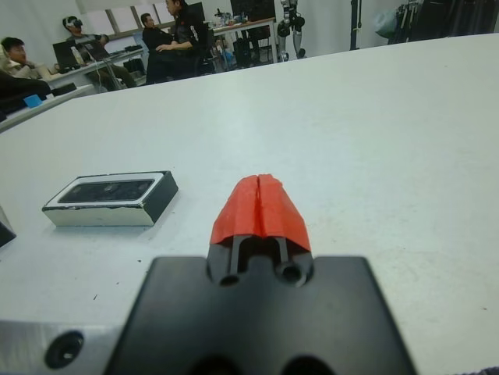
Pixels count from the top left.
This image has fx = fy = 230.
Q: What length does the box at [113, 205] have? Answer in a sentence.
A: The estimate for the length of the box at [113, 205] is 111 millimetres.
